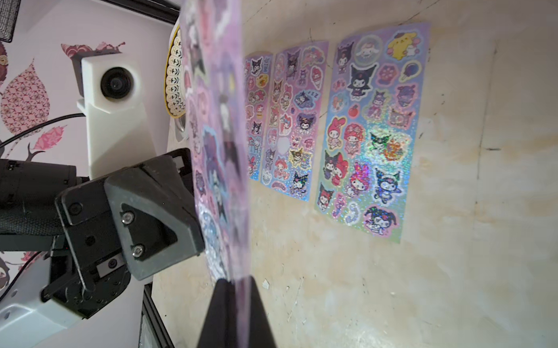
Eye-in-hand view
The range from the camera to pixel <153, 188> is 15.2 centimetres.
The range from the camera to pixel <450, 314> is 22.2 centimetres.
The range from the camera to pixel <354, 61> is 27.1 centimetres.
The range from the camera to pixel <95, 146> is 16.1 centimetres.
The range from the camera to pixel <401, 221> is 24.4 centimetres.
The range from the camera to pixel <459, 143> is 21.3 centimetres.
